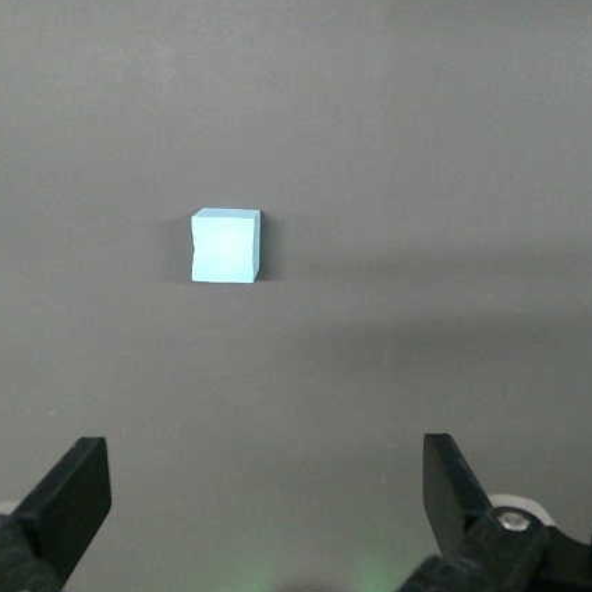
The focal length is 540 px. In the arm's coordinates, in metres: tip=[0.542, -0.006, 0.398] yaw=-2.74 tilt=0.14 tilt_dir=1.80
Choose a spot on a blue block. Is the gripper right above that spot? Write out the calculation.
Blue block: pixel (224, 245)
Going straight down, the gripper lands at: (301, 239)
Offset right in the picture ≈ -0.069 m
Offset up in the picture ≈ 0.006 m
Picture right, in the arm's axes = (cos(yaw), sin(yaw)) = (cos(-2.74), sin(-2.74)) = (-0.920, -0.391)
Picture up, in the arm's axes = (-sin(yaw), cos(yaw)) = (0.391, -0.920)
Move = offset right × picture right + offset up × picture up = -0.069 × (-0.920, -0.391) + 0.006 × (0.391, -0.920) = (0.066, 0.021) m
Target = tip + move = (0.542, -0.006) + (0.066, 0.021) = (0.608, 0.015) m
Length of the move = √(0.066² + 0.021²) = 0.069 m
Lined up (within 0.02 m)? 0.069 ≥ 0.02, so no
